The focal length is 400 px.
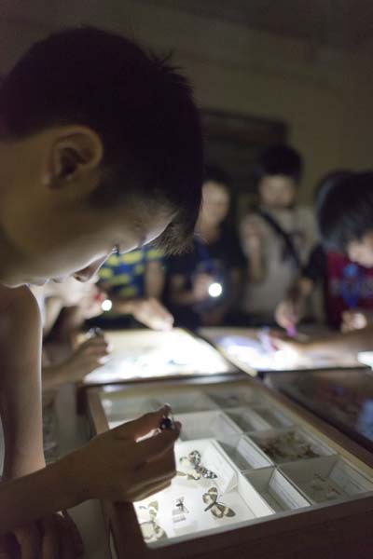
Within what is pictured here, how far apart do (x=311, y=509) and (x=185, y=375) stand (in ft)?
1.62

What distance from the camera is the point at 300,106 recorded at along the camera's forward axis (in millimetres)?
2633

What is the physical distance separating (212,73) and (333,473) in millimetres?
2209

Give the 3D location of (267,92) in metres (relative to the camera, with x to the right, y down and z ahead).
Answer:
(0.51, -1.18, 2.53)

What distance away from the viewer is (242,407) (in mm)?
888

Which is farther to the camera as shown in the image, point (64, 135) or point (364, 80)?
point (364, 80)

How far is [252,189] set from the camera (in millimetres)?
2566

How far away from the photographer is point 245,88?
2467mm

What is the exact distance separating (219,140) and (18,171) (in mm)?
2230

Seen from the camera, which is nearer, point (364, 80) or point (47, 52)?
point (47, 52)

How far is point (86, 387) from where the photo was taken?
898 mm

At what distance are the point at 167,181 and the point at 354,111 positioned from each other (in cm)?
255

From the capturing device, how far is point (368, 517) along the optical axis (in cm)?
52

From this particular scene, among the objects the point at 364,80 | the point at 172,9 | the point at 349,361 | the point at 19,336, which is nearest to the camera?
the point at 19,336

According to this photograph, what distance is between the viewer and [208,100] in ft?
7.76

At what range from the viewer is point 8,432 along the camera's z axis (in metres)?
0.60

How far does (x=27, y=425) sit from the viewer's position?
0.61 m

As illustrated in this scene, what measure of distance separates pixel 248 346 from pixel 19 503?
92 cm

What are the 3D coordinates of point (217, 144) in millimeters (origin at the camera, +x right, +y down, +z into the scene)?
(195, -841, 2512)

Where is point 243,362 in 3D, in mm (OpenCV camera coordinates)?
(160, 233, 1121)

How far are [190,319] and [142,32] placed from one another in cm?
115

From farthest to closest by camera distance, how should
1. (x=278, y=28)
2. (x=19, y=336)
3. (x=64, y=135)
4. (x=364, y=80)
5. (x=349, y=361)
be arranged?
1. (x=364, y=80)
2. (x=278, y=28)
3. (x=349, y=361)
4. (x=19, y=336)
5. (x=64, y=135)

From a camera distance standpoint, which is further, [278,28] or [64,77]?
[278,28]
